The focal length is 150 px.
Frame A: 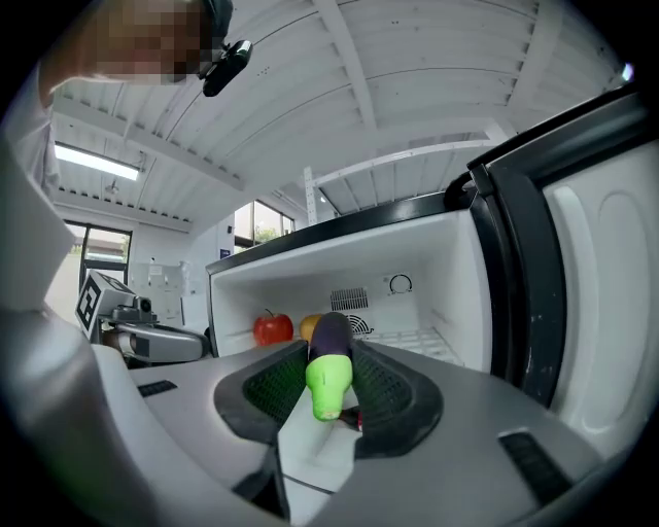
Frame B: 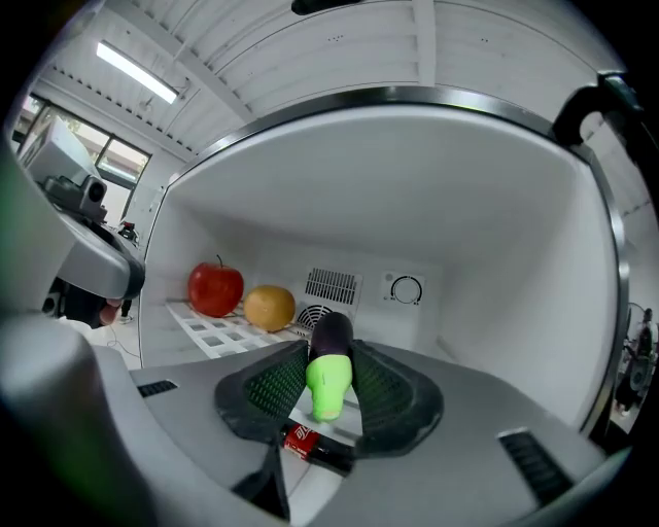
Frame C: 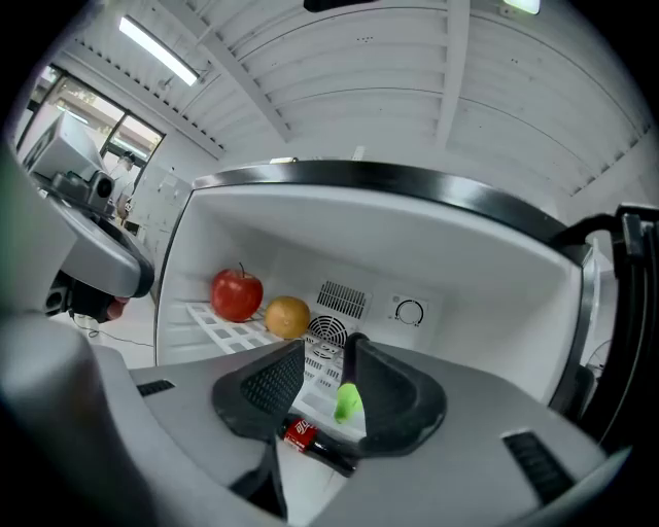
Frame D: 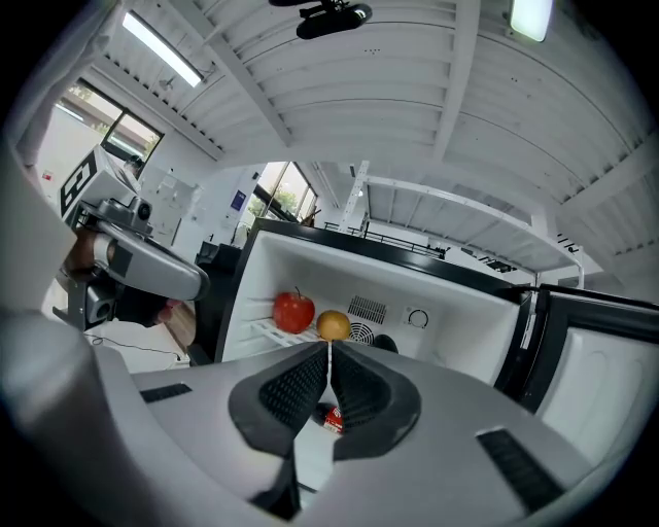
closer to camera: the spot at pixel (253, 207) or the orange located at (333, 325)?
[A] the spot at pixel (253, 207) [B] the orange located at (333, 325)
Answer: [B] the orange located at (333, 325)
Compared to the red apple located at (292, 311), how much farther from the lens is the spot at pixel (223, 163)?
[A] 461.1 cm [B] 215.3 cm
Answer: [B] 215.3 cm
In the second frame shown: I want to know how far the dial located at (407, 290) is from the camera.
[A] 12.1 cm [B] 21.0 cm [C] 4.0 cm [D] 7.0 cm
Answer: [B] 21.0 cm
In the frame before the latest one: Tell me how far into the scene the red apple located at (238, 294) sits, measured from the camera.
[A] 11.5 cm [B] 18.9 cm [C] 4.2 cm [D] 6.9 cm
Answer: [B] 18.9 cm
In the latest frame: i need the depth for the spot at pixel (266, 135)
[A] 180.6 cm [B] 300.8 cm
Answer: [A] 180.6 cm
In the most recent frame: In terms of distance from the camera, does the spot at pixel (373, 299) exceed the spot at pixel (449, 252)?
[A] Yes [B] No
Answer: [B] No
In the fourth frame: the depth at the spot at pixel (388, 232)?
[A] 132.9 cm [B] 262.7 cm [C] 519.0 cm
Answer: [C] 519.0 cm
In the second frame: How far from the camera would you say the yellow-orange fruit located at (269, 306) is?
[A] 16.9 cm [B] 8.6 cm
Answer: [A] 16.9 cm
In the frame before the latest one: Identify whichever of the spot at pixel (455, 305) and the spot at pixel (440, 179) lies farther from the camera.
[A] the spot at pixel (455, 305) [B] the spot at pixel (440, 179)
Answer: [A] the spot at pixel (455, 305)
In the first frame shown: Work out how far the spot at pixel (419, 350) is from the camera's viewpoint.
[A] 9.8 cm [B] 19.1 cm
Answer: [B] 19.1 cm
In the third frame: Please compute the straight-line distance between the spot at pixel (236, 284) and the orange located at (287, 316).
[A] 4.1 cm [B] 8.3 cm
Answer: [B] 8.3 cm
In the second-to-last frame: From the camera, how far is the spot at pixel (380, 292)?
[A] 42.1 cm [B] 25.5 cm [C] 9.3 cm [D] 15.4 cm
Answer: [B] 25.5 cm
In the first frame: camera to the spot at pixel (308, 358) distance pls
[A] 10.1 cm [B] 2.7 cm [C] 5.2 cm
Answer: [A] 10.1 cm
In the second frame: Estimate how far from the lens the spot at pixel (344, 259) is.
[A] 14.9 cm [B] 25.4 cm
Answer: [B] 25.4 cm
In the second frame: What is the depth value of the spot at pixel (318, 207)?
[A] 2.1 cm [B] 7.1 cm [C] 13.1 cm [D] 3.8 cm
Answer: [C] 13.1 cm
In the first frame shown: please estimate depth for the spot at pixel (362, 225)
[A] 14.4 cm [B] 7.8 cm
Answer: [A] 14.4 cm
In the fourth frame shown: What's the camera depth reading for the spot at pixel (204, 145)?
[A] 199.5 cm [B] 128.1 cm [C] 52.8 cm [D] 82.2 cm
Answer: [A] 199.5 cm
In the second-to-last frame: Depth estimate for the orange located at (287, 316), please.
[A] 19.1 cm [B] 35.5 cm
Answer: [A] 19.1 cm
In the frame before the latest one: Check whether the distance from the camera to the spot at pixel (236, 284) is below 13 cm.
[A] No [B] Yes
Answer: [A] No
